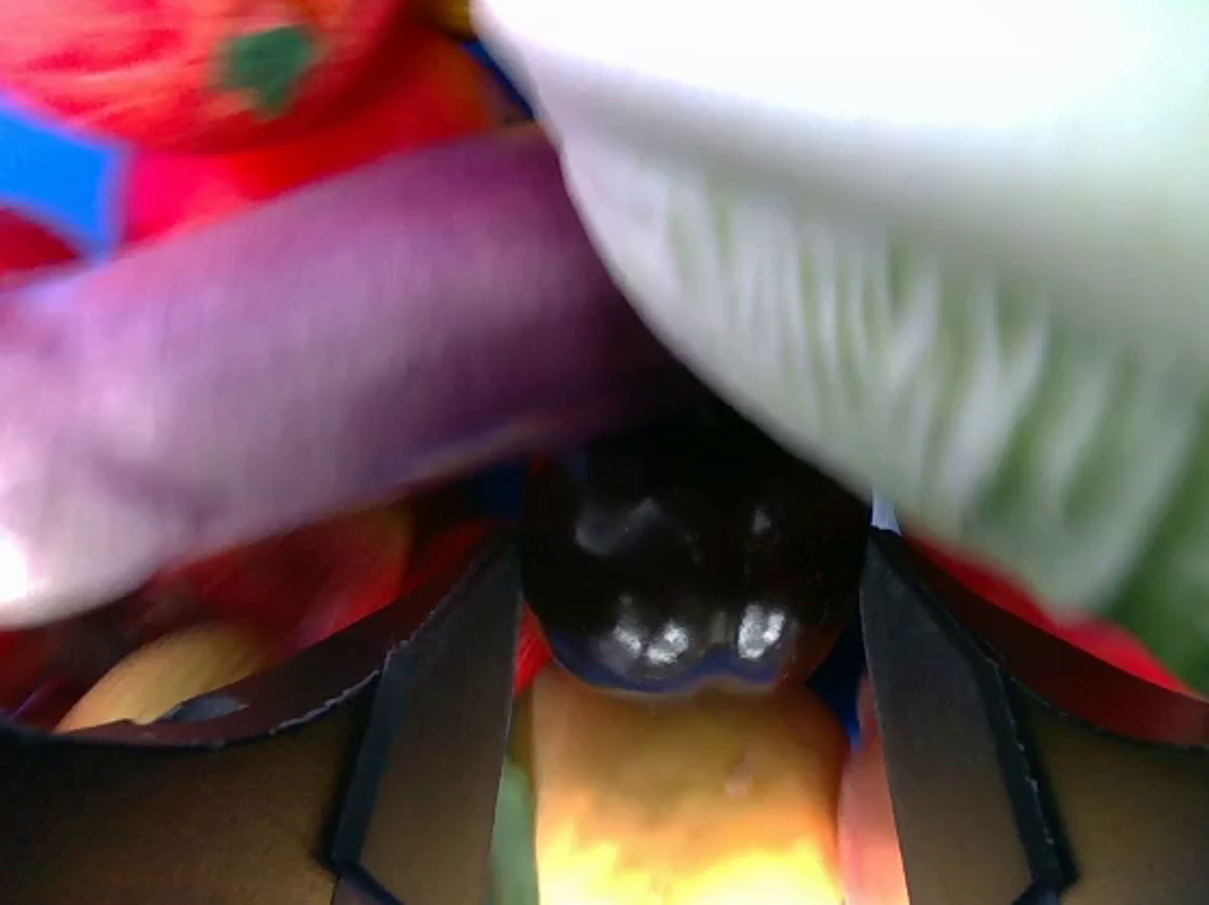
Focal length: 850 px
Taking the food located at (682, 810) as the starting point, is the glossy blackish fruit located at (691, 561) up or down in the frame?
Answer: up
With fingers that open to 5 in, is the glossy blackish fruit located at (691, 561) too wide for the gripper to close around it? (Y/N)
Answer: N
